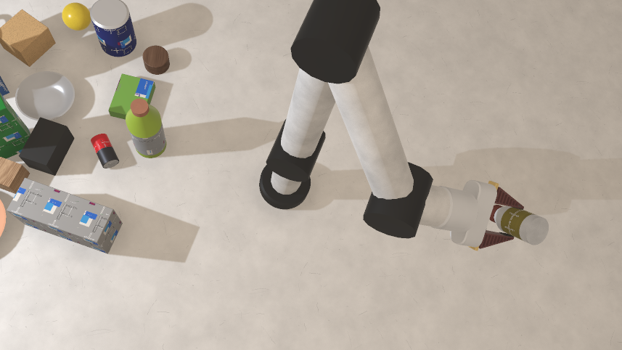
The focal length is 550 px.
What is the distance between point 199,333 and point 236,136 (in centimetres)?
40.1

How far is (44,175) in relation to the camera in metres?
1.069

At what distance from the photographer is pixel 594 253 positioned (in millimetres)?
1194

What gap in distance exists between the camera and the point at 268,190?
1091 mm

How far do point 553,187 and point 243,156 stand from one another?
0.694 metres

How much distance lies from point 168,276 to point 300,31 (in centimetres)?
62.0

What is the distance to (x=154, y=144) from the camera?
1060 mm

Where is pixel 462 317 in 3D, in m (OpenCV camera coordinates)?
(0.304, 0.286, 1.101)

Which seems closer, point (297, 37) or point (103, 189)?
point (297, 37)

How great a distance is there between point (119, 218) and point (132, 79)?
289 millimetres

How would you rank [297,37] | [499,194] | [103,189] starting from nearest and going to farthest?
[297,37] < [499,194] < [103,189]

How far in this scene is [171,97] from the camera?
1.164m

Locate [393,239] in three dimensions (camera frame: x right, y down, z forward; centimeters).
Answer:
(17.1, 13.4, 113.4)

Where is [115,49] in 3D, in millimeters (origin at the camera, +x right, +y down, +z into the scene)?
(-405, -260, 1146)

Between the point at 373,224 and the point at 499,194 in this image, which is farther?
the point at 499,194

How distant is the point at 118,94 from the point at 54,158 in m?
0.182

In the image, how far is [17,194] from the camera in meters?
0.952

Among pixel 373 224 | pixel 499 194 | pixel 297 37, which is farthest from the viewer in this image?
pixel 499 194

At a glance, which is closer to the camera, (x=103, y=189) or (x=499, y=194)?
(x=499, y=194)

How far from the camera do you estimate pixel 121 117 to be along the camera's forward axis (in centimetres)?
112.8

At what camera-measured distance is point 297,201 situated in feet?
3.593

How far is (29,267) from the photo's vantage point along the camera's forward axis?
1008 mm

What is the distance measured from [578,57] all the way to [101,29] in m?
1.115
